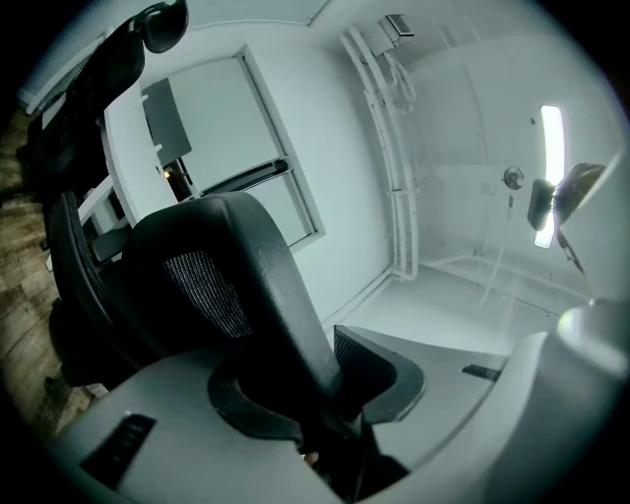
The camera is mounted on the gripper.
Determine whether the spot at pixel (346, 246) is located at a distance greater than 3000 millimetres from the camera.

no

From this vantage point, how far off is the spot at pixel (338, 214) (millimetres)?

about 1500 millimetres

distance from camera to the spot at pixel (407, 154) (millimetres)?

about 1252 millimetres

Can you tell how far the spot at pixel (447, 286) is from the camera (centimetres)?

about 183 centimetres

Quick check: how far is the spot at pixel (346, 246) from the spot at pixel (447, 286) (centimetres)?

about 180 centimetres

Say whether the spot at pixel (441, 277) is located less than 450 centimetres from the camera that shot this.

yes

